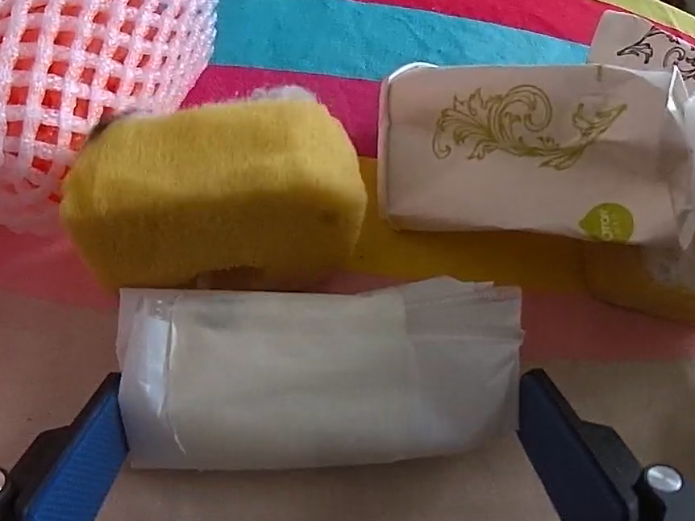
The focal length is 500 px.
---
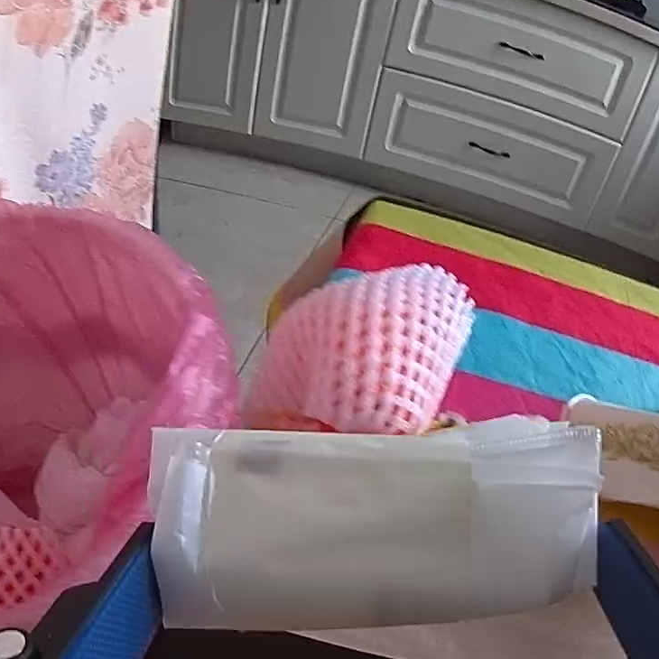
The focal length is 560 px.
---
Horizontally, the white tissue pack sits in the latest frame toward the right.
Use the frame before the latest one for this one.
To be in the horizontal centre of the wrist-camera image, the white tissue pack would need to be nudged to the right.
